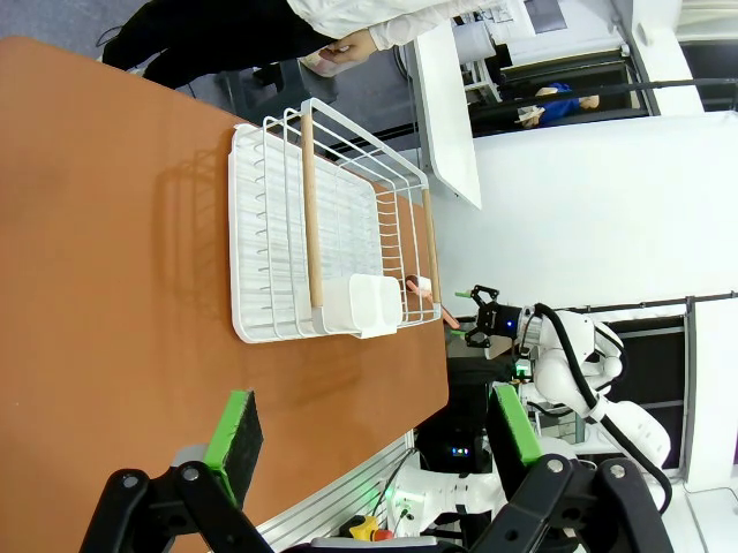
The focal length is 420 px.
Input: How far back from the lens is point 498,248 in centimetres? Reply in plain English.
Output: The camera is separated from point 498,248 by 236 cm.
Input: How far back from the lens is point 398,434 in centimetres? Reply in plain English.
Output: The camera is separated from point 398,434 by 90 cm.
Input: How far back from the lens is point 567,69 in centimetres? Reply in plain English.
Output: The camera is separated from point 567,69 by 292 cm.
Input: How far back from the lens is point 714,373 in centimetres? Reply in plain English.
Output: The camera is separated from point 714,373 by 229 cm.
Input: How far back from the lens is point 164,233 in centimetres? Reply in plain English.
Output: The camera is separated from point 164,233 by 45 cm.
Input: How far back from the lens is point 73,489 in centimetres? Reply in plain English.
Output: The camera is separated from point 73,489 by 30 cm.
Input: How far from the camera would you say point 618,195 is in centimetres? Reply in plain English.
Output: The scene depth at point 618,195 is 203 cm.
